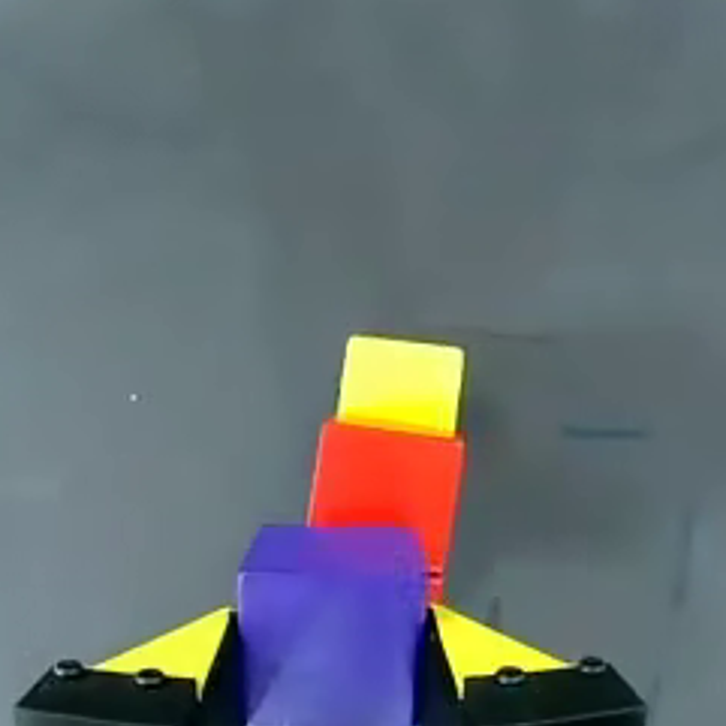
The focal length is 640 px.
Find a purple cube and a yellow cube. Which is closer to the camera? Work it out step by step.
Purple cube: at (329, 600), depth ≈ 9.1 cm
Yellow cube: at (399, 384), depth ≈ 16.1 cm
Comparison: 9.1 < 16.1
Answer: purple cube
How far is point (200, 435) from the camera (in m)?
0.256
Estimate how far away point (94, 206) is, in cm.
25.9
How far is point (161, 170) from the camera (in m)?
0.256
